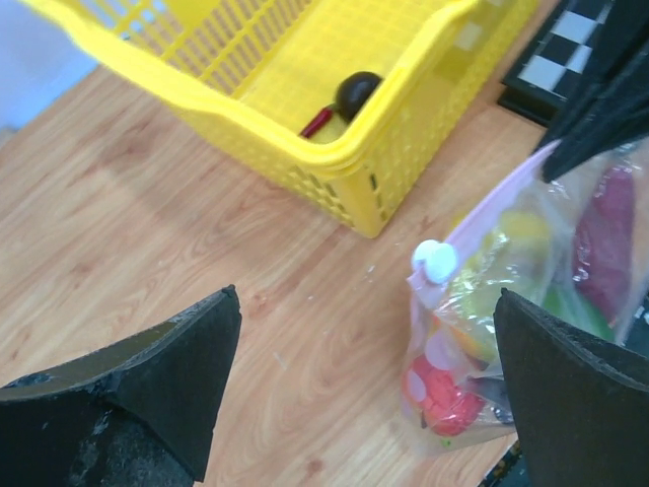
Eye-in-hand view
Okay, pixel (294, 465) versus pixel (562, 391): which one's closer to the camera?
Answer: Pixel (562, 391)
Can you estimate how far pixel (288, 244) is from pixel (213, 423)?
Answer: 366 millimetres
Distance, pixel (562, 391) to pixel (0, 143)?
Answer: 751 millimetres
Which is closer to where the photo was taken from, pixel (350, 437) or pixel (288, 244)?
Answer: Pixel (350, 437)
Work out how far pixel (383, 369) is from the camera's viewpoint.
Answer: 421 millimetres
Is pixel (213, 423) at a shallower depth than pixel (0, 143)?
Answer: Yes
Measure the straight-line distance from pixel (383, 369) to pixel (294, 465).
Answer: 121 millimetres
